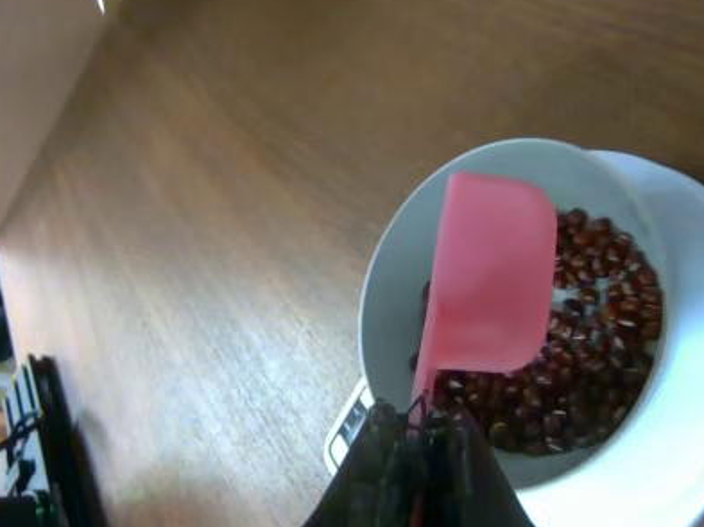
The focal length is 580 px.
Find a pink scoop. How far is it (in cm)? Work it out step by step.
Location: (491, 289)
Edges: (477, 370), (509, 179)
Apparent size = sqrt((509 - 477)^2 + (370 - 179)^2) = 194 px
Physical size: about 4.3 cm
Depth = focal length * physical size / apparent size = 580 * 4.3 / 194 = 12.9 cm
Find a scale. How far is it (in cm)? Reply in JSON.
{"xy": [642, 495], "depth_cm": 19.9}
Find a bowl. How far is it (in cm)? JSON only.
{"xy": [577, 180], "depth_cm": 21.6}
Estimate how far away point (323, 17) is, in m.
0.484
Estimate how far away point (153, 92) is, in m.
0.655
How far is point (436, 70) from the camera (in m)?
0.381
